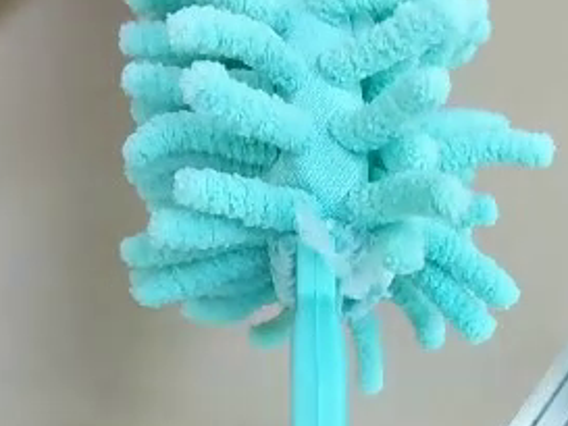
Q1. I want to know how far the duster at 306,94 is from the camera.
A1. approx. 13.6 centimeters

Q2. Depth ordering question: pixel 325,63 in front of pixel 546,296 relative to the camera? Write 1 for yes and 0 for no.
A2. 1

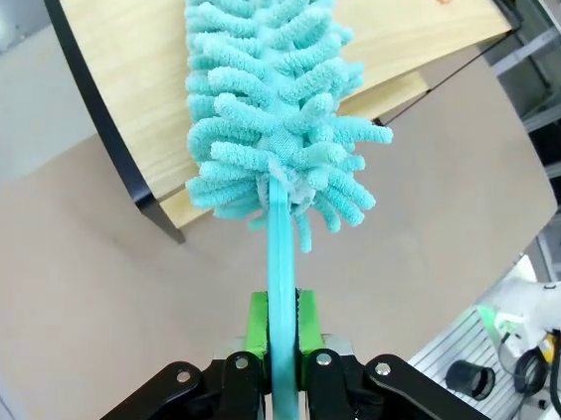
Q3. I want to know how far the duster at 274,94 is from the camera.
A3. approx. 13.7 centimeters

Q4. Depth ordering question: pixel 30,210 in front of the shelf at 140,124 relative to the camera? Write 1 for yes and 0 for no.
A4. 0

